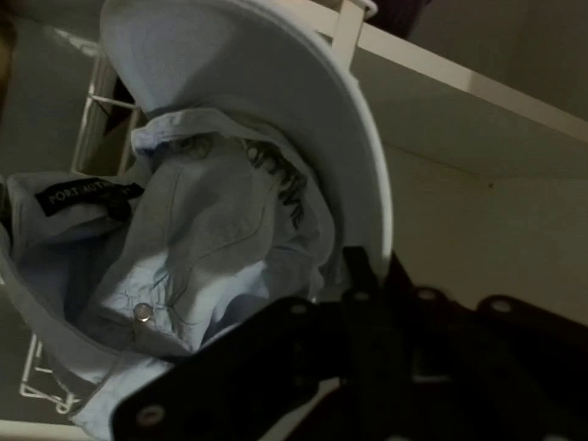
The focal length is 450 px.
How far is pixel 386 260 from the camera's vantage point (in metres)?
0.150

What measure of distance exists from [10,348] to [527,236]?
63.1cm

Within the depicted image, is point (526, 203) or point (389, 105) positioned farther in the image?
point (526, 203)

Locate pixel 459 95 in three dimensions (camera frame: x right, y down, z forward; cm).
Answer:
(14.3, -10.8, 39.2)

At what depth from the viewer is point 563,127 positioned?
0.418 meters

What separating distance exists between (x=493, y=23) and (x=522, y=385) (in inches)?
31.29

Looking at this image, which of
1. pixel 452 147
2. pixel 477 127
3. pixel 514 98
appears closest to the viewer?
pixel 514 98

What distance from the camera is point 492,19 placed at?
73.9 cm

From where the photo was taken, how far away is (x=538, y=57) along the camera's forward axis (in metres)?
0.704

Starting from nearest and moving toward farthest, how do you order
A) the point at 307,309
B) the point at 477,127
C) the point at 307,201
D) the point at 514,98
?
the point at 307,309 → the point at 307,201 → the point at 514,98 → the point at 477,127

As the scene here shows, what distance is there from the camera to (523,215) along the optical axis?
2.106ft

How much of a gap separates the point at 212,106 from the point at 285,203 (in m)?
0.058

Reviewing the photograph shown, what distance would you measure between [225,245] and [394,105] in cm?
33.0

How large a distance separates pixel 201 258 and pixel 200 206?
0.026 metres

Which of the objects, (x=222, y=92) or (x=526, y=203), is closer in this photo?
(x=222, y=92)

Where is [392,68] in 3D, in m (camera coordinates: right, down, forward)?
(0.081, -0.125, 0.372)

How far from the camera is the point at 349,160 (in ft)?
0.561

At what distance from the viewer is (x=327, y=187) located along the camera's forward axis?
196 millimetres

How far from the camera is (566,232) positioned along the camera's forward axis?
0.574 m

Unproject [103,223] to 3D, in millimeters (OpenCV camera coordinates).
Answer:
(-95, 2, 224)

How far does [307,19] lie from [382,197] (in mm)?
230

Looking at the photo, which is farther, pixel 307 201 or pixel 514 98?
pixel 514 98

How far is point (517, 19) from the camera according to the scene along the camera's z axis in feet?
2.457
